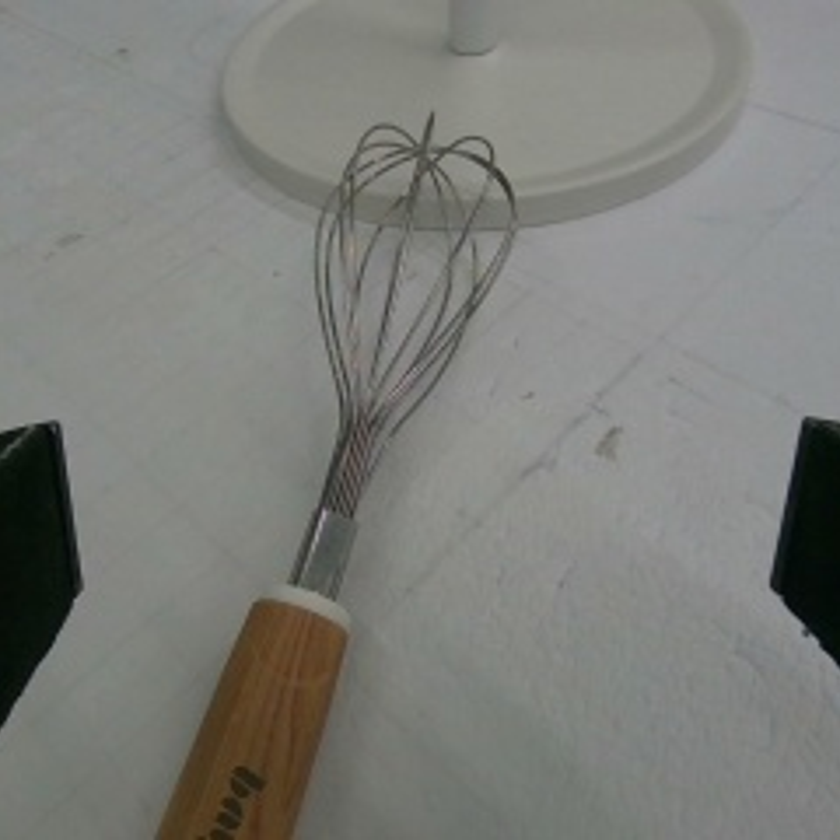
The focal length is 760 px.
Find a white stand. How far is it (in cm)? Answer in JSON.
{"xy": [603, 96], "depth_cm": 26.8}
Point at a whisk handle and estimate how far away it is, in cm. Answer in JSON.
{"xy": [246, 768], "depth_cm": 13.4}
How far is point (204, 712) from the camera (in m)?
0.16
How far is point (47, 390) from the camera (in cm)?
22.7
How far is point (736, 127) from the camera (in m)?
0.27
